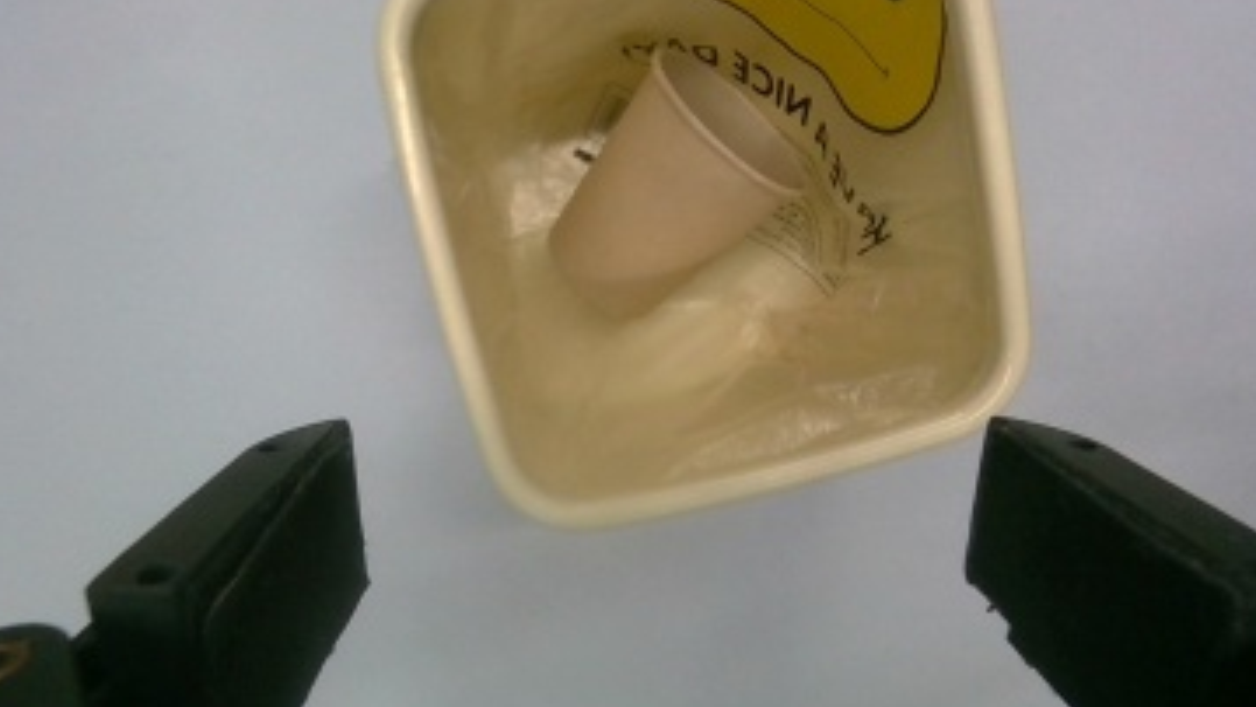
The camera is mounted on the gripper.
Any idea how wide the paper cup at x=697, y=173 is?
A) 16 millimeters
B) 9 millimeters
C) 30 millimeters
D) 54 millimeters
D)

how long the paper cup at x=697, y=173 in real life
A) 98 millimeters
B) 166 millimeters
A)

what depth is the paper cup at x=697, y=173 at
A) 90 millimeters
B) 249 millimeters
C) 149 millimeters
B)

